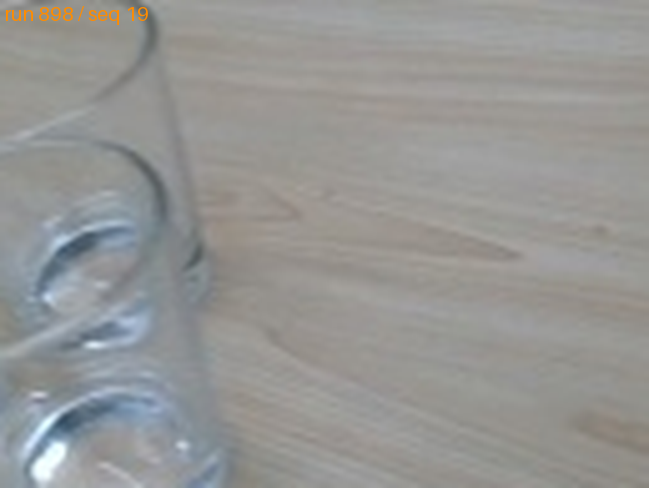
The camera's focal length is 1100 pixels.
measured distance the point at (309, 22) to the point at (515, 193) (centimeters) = 14.0
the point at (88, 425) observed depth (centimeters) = 22.3
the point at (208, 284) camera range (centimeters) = 33.3
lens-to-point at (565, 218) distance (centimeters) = 33.1
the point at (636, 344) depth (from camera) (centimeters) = 28.9
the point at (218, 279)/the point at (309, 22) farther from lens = point at (309, 22)
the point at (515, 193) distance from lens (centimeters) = 34.3
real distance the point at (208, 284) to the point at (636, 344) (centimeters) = 12.5
